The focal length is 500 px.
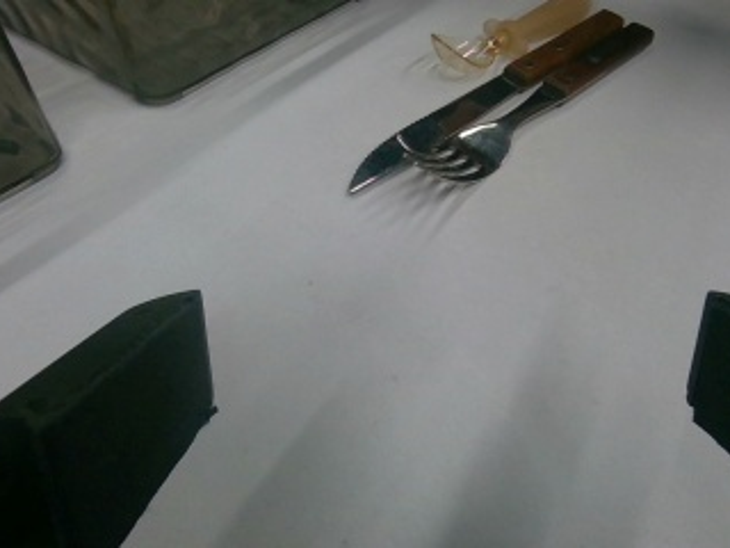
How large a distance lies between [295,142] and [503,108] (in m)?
0.094

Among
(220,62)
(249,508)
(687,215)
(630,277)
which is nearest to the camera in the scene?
(249,508)

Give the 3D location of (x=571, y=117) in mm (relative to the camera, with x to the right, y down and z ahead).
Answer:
(95, -72, 220)

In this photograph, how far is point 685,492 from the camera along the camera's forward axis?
0.122 metres

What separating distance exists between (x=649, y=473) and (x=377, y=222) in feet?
0.363

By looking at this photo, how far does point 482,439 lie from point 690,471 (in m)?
0.057

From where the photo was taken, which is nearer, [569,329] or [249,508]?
[249,508]

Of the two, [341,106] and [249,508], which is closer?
[249,508]

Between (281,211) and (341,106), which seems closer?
(281,211)

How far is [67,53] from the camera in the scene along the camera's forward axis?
0.690 feet

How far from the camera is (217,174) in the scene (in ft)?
0.596

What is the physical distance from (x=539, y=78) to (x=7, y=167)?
0.694ft

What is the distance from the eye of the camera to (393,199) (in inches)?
7.07

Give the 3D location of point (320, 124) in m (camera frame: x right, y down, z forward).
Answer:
(-0.018, -0.061, 0.203)

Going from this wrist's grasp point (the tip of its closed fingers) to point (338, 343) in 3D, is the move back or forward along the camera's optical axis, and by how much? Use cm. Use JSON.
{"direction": "forward", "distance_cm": 3.0}

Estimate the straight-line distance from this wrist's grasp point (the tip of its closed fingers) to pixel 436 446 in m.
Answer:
0.040

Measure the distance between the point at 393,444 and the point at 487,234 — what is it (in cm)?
8.2

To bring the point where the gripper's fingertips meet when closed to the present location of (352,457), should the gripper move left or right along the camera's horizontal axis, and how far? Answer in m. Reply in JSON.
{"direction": "left", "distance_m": 0.021}

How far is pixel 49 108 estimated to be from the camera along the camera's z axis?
198 mm

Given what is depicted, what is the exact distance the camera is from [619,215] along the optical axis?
0.183 metres

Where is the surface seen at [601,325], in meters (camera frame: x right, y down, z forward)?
(0.075, 0.016, 0.152)

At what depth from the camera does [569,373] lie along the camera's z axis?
0.141 meters

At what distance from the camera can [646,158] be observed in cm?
20.5

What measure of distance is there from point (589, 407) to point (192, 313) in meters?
0.111

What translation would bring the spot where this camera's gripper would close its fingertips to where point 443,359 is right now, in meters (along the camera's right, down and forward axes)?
(0.004, 0.017, 0.029)

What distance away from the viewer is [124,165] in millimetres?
181

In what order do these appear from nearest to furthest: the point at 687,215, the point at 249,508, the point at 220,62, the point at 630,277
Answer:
the point at 249,508 → the point at 630,277 → the point at 687,215 → the point at 220,62
